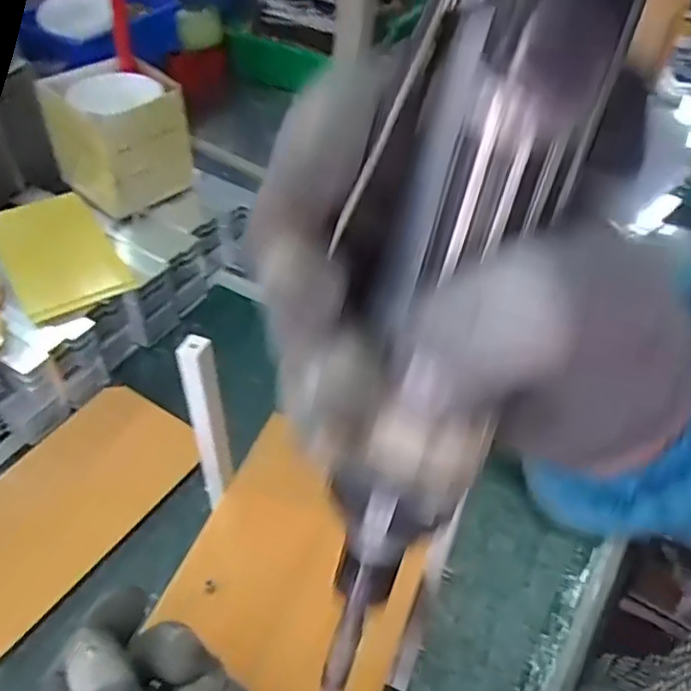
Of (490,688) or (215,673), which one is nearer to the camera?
(215,673)

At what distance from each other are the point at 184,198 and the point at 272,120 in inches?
15.63

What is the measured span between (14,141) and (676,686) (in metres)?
0.924

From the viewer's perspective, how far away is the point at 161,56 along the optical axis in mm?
1060

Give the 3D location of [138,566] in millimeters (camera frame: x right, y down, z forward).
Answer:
(-164, 176, 528)

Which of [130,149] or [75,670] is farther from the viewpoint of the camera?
[130,149]

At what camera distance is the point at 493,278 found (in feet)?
0.434

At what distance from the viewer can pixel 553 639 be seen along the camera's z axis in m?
0.493

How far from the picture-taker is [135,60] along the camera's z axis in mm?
711

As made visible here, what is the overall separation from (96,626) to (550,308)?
21.9cm

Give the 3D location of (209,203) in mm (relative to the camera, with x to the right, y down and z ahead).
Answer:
(-154, -161, 754)

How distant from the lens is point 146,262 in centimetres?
67.6

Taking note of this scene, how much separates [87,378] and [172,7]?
0.677 meters

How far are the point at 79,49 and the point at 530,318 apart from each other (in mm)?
958

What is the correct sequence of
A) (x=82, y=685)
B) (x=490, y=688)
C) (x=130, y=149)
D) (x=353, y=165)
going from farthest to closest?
1. (x=130, y=149)
2. (x=490, y=688)
3. (x=82, y=685)
4. (x=353, y=165)

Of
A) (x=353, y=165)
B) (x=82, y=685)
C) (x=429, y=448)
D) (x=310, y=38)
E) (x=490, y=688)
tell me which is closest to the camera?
(x=353, y=165)

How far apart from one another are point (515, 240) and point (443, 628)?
44.1 cm

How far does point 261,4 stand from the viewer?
41.88 inches

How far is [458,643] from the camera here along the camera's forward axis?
493mm

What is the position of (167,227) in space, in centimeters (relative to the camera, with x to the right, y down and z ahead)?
(-19.1, -12.6, 71.4)

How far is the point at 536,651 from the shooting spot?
1.601ft

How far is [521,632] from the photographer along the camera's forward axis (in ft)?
1.631

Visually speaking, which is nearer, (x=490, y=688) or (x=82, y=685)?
(x=82, y=685)
